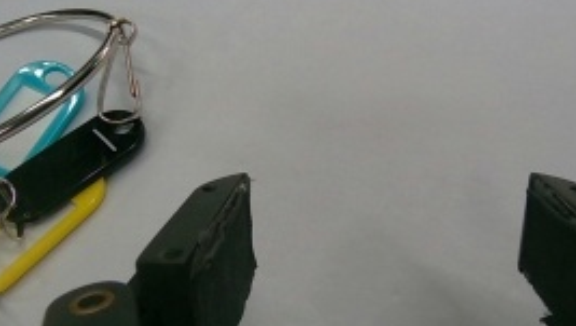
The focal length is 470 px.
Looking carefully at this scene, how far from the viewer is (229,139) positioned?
0.159 metres

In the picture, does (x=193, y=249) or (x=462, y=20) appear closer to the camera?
(x=193, y=249)

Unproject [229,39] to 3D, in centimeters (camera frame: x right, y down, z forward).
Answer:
(-2.2, -4.7, 18.7)

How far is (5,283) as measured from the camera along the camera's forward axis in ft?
0.442

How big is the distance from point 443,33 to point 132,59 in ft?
0.390

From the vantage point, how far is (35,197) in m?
0.146

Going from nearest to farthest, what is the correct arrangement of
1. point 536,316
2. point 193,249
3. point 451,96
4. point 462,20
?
point 193,249
point 536,316
point 451,96
point 462,20

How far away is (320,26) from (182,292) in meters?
0.144

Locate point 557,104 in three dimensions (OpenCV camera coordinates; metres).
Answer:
(0.094, -0.020, 0.153)

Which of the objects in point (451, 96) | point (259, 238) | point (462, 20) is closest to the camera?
point (259, 238)

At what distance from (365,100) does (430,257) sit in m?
0.061

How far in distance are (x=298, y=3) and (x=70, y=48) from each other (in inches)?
3.55

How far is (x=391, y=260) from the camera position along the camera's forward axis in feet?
0.422

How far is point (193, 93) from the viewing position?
0.173 meters

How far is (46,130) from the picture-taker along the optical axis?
16.5 centimetres

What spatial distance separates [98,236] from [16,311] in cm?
2.7

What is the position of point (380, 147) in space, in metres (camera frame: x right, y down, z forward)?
(0.030, -0.005, 0.151)

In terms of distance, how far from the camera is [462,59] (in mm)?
169

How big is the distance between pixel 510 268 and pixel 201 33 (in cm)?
14.1

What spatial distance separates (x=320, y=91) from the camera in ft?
0.547

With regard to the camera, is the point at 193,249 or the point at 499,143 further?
the point at 499,143

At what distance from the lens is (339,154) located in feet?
0.495
